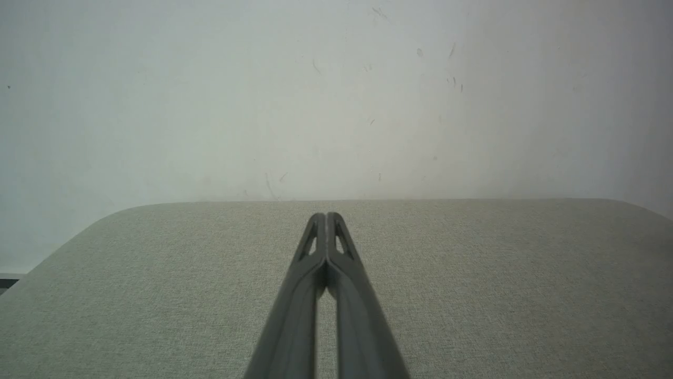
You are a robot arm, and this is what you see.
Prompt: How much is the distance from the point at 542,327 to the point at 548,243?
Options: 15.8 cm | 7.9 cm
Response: 15.8 cm

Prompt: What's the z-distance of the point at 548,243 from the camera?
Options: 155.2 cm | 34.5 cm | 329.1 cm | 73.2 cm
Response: 34.5 cm

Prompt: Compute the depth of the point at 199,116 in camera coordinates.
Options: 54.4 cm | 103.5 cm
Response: 54.4 cm

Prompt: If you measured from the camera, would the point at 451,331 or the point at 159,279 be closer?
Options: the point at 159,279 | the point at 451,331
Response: the point at 451,331

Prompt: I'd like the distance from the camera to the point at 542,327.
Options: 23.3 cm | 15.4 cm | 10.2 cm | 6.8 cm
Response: 23.3 cm

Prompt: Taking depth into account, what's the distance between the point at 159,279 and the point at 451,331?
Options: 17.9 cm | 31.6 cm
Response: 31.6 cm

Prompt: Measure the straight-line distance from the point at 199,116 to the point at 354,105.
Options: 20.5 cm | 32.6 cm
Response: 32.6 cm

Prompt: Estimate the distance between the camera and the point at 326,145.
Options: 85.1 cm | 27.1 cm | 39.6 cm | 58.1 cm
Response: 58.1 cm

